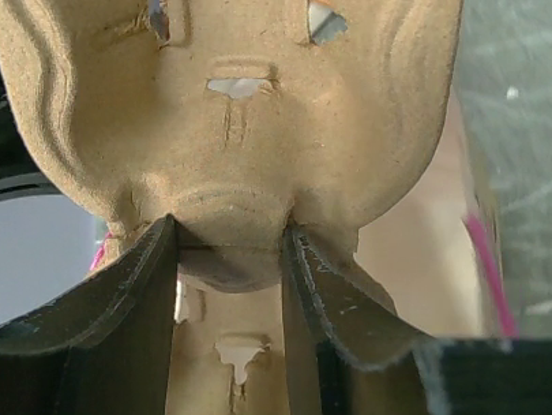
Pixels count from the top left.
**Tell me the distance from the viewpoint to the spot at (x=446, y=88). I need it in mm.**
around 120 millimeters

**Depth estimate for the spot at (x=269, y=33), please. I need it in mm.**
around 153 millimeters

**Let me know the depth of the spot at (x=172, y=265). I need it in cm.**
around 13.2 centimeters

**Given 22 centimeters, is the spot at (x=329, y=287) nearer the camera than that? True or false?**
true

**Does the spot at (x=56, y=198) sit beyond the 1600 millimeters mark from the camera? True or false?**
false

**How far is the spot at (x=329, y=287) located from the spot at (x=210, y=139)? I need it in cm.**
around 6.8 centimeters

